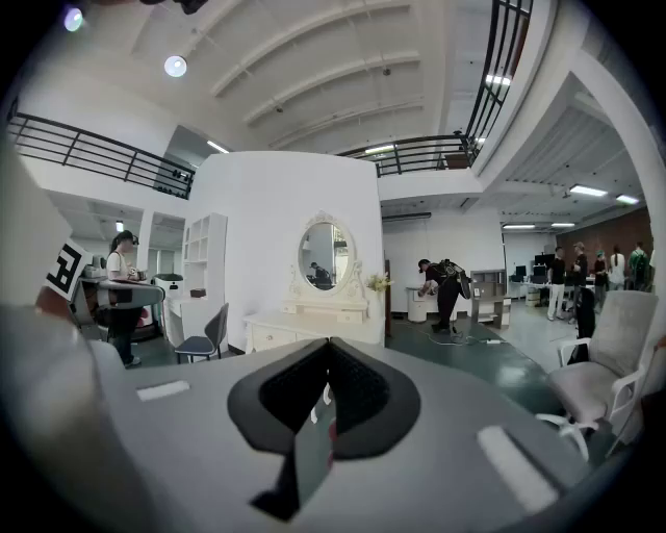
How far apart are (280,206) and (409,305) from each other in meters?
3.166

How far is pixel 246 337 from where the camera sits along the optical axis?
5.659ft

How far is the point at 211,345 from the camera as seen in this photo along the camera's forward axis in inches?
42.38

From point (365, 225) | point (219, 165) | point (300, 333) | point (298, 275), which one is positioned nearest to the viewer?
point (300, 333)

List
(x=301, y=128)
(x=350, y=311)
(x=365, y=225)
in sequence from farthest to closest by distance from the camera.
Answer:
1. (x=301, y=128)
2. (x=365, y=225)
3. (x=350, y=311)

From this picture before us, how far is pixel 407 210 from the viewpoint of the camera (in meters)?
3.228

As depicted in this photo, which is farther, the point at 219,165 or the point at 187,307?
the point at 219,165

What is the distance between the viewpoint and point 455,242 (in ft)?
9.834

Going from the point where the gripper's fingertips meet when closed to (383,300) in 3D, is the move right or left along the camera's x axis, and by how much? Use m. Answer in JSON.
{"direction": "right", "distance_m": 0.398}

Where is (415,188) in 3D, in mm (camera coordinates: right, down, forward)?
(1450, -1260, 2357)

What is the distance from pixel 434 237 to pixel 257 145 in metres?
6.310

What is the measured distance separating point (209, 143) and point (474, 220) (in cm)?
730.0

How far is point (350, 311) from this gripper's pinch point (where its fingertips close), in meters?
0.964

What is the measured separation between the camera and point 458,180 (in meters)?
2.055

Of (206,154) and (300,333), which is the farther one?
(206,154)

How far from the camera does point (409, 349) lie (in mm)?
1962

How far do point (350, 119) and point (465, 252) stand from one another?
501.0cm

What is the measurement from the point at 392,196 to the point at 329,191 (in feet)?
5.574

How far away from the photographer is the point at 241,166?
6.370 feet

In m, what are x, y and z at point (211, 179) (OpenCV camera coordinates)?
(-2.223, -1.555, 2.328)

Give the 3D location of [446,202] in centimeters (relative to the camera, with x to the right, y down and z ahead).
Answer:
(238.3, -123.7, 268.8)

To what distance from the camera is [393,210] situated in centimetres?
320.3

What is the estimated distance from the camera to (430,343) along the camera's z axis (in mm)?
2043

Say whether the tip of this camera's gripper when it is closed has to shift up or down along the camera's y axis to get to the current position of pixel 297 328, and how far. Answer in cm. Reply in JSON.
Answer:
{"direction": "down", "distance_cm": 34.8}

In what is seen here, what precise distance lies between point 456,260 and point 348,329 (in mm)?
3453

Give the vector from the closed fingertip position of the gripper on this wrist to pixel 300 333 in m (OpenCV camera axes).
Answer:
(-0.176, 0.373, 0.782)
